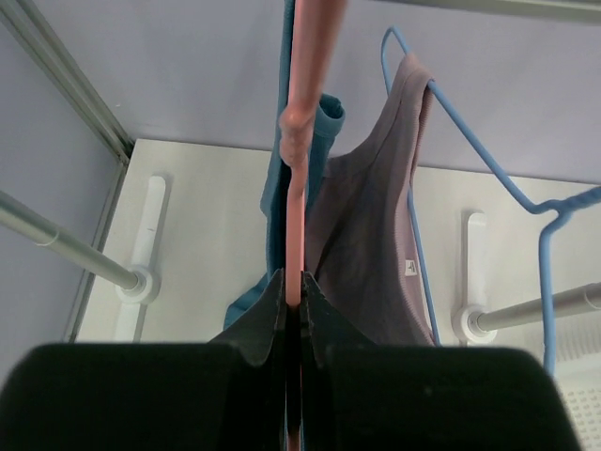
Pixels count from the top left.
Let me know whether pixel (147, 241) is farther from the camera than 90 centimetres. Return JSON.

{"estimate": false}

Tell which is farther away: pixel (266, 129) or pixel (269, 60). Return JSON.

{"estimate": "pixel (266, 129)"}

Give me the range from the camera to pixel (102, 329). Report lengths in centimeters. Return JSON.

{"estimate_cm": 53.7}

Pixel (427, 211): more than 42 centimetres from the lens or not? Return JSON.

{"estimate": true}

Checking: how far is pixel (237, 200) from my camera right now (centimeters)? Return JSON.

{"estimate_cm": 61.7}

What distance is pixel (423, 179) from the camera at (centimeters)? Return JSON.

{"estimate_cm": 64.5}

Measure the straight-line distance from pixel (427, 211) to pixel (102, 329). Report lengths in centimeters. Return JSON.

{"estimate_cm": 54.6}

